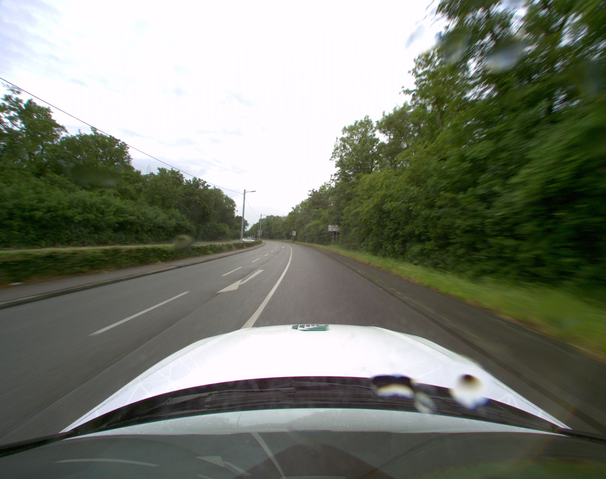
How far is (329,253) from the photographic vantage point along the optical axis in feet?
73.8

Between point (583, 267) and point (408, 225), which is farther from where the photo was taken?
point (408, 225)

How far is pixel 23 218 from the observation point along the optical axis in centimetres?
2062

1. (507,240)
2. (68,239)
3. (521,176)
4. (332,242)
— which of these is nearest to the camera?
(521,176)

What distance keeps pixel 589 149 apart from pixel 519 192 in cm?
132

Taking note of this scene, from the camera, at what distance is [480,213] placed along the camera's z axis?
24.6ft

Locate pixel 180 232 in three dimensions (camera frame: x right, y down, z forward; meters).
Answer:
(-28.38, -1.17, 50.93)

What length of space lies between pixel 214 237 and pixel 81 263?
226 feet

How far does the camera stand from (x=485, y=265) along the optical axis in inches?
293

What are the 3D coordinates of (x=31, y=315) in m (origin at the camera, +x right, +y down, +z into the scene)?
(-5.51, 1.53, 4.53)

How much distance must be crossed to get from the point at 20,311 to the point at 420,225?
42.5 ft

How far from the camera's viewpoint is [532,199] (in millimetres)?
5092

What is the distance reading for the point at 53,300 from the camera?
573cm

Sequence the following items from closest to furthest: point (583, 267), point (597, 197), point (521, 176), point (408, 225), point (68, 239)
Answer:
point (597, 197) → point (583, 267) → point (521, 176) → point (408, 225) → point (68, 239)

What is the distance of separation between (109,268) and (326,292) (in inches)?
371

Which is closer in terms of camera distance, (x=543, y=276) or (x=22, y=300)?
(x=22, y=300)

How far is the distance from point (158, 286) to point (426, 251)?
10.8 metres

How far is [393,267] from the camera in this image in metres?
9.69

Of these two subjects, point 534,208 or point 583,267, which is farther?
point 534,208

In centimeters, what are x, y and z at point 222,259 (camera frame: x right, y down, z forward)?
(-637, 161, 1696)

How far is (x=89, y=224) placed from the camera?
85.8ft

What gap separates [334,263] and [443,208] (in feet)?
22.4

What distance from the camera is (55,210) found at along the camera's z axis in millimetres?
22233
